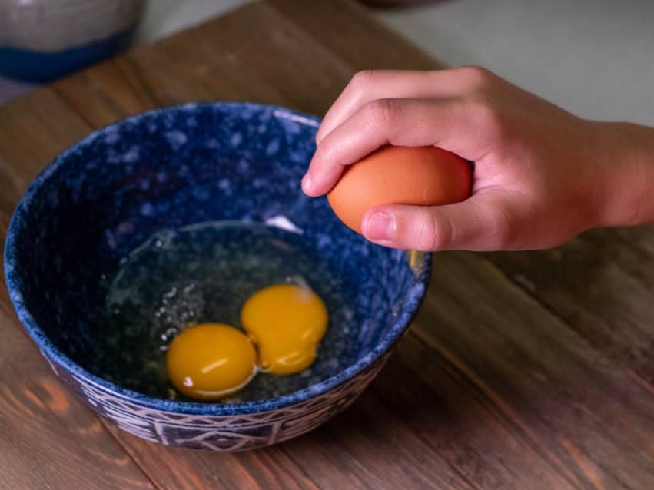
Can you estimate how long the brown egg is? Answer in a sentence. It's about 5.4cm long.
